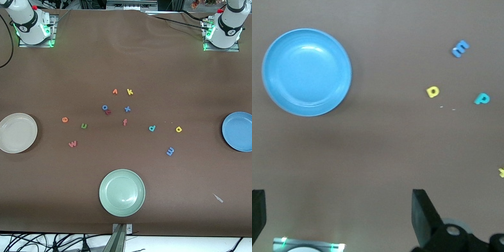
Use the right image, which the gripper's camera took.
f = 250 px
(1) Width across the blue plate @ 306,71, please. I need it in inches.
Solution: Around 7.8 inches
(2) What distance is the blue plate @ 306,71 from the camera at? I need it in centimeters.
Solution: Around 57.2 centimeters
